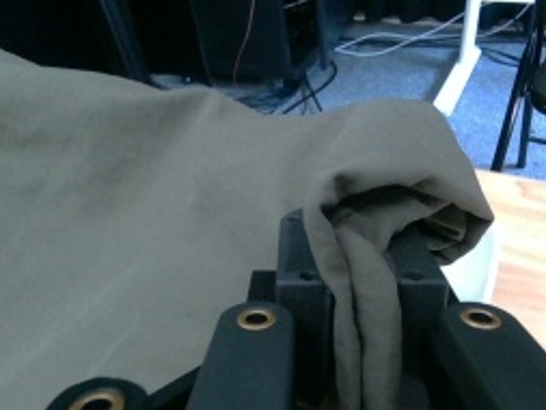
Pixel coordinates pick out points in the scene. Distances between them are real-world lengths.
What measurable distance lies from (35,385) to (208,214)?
2.95 inches

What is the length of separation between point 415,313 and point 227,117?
13.1 cm

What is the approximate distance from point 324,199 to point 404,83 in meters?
1.799

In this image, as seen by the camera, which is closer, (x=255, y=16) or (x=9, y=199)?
(x=9, y=199)

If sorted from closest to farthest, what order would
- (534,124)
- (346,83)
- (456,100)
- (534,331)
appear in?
(534,331), (534,124), (456,100), (346,83)

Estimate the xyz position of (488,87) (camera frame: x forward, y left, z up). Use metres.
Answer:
(1.640, -0.765, 0.416)

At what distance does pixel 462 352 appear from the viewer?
0.205 ft

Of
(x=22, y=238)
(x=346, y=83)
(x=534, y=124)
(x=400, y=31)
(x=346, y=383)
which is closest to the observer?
(x=346, y=383)

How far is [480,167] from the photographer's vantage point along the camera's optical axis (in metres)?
1.331

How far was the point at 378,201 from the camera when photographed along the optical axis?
95 millimetres

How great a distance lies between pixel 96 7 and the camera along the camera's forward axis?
4.603 feet

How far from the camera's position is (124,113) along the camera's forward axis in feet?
0.612

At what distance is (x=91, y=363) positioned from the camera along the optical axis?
0.428ft

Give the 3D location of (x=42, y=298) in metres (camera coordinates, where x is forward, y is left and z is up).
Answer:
(0.163, 0.079, -0.032)

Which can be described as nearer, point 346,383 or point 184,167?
point 346,383

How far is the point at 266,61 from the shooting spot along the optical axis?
5.480ft

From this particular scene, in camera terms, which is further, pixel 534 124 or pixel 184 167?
pixel 534 124

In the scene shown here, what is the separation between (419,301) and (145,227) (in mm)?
121

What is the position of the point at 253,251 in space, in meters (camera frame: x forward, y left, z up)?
(0.157, 0.006, -0.016)

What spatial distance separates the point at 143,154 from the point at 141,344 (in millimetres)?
80

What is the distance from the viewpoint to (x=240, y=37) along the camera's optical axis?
163.2cm

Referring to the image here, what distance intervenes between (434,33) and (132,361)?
216.4 cm

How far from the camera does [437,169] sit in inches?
3.63
